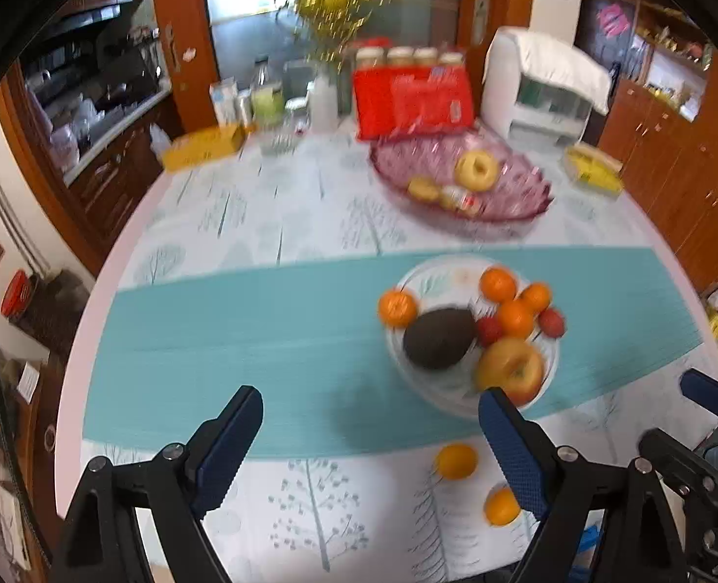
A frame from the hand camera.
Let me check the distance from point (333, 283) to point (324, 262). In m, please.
Looks like 0.037 metres.

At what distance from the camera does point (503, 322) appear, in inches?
11.1 inches or so.

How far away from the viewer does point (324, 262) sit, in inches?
14.6 inches from the camera.

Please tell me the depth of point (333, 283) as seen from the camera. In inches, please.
I'd say 13.8 inches.

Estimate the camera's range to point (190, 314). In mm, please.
Estimated at 330 millimetres.

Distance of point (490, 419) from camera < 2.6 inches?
nope

